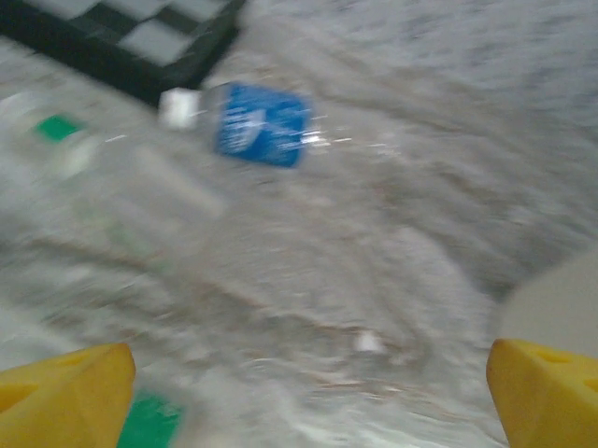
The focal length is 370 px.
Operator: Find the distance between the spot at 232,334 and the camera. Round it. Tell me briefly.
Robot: From where the picture was taken, the spot at 232,334 is about 0.26 metres away.
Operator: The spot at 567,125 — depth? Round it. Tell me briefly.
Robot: In camera coordinates, the spot at 567,125 has a depth of 0.62 metres.
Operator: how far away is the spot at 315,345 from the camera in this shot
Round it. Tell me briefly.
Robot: Looking through the camera, the spot at 315,345 is about 0.27 metres away.
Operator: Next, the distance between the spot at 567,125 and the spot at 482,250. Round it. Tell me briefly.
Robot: The straight-line distance between the spot at 567,125 and the spot at 482,250 is 0.40 metres.
